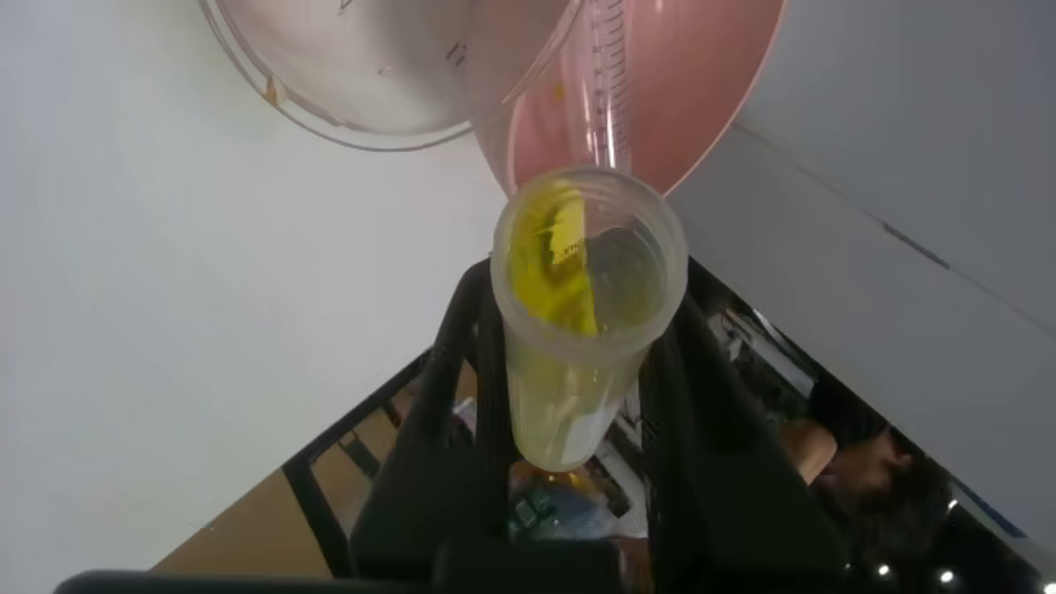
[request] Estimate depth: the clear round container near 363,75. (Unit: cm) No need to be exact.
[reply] Approximately 21 cm.
